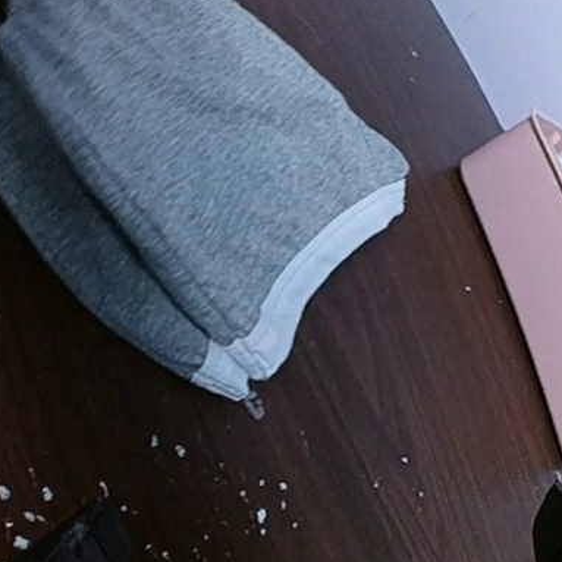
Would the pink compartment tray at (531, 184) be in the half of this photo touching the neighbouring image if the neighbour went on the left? no
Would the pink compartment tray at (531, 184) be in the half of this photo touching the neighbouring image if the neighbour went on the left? no
